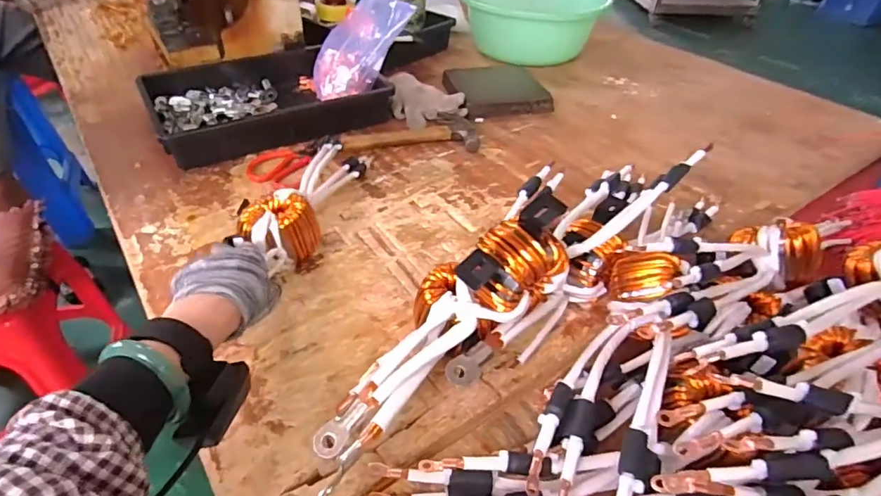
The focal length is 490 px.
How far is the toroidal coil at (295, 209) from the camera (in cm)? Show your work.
Opposite edges: (342, 144), (266, 256)
Physical size ≈ 17.1 cm
Size in the image = √((342 − 266)² + (256 − 144)²) = 135 px
Distance = focal length × physical size ÷ size in the image = 490 × 17.1 ÷ 135 = 62.1 cm
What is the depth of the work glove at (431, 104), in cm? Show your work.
Opposite edges: (391, 100), (464, 100)
Physical size ≈ 13.0 cm
Size in the image = 464 − 391 = 73 px
Distance = focal length × physical size ÷ size in the image = 490 × 13.0 ÷ 73 = 87.3 cm
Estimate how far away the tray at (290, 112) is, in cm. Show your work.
Opposite edges: (153, 125), (381, 82)
Physical size ≈ 40.3 cm
Size in the image = √((381 − 153)² + (125 − 82)²) = 232 px
Distance = focal length × physical size ÷ size in the image = 490 × 40.3 ÷ 232 = 85.1 cm
